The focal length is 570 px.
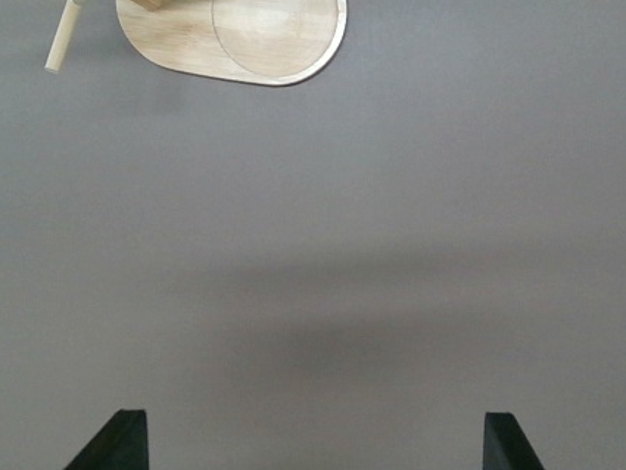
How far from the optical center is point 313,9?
53.0cm

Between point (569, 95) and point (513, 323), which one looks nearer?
point (569, 95)

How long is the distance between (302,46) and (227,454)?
431 millimetres

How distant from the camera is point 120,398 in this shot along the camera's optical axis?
626 mm

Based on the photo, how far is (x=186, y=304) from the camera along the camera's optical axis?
602mm

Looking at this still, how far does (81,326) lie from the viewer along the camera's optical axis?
2.019 feet

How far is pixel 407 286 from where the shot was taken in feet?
1.900

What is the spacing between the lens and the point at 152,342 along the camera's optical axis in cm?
61.2

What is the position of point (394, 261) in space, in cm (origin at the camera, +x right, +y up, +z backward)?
(8.3, -2.6, -57.5)

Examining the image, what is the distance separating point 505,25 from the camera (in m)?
0.525

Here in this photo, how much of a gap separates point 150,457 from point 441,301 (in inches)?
13.91

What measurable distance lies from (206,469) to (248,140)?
13.96 inches

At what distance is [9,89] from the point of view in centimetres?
57.7

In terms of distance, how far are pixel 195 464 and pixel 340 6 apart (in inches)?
19.57

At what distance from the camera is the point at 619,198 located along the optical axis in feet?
1.788

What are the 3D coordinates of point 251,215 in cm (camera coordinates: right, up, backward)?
(-6.1, 2.0, -57.9)

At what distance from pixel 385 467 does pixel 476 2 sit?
1.594 feet

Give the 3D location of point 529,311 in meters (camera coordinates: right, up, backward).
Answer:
(0.222, -0.078, -0.573)

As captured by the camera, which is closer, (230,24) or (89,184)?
(230,24)

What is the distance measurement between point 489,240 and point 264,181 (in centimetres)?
23.3

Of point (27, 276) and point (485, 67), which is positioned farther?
point (27, 276)
